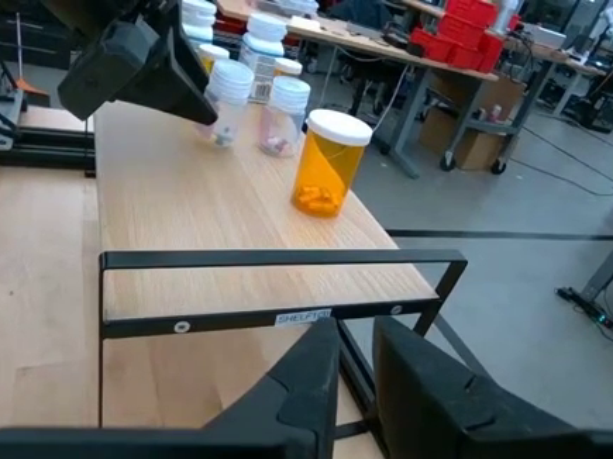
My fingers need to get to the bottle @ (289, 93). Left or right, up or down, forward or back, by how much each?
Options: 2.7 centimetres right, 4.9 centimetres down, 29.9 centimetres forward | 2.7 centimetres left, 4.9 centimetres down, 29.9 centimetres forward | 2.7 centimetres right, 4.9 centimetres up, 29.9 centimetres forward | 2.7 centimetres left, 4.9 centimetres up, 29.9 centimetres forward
2.7 centimetres left, 4.9 centimetres up, 29.9 centimetres forward
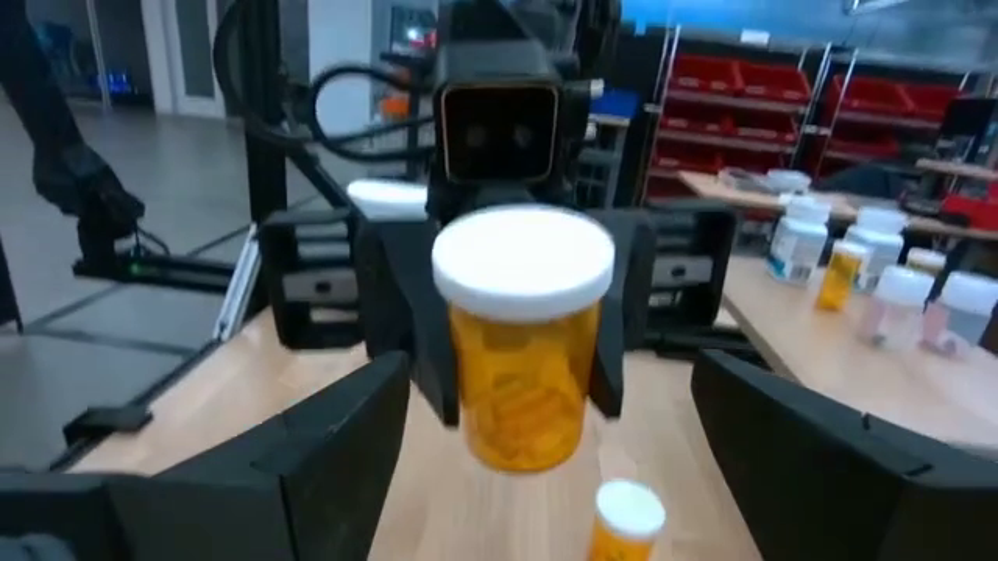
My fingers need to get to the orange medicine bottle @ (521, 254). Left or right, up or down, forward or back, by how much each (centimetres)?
0.5 centimetres left, 1.8 centimetres up, 2.4 centimetres forward.
